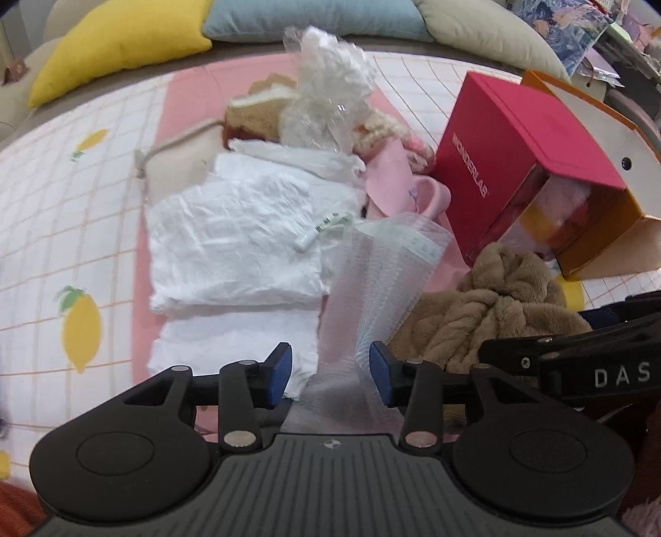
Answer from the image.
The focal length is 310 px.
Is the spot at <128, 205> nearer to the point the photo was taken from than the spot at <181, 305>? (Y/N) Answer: N
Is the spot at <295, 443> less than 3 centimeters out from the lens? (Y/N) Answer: N
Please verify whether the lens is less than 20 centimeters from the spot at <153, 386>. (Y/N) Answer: Y
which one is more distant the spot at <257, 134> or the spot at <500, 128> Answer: the spot at <257, 134>
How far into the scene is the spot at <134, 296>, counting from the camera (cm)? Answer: 20.6 centimeters
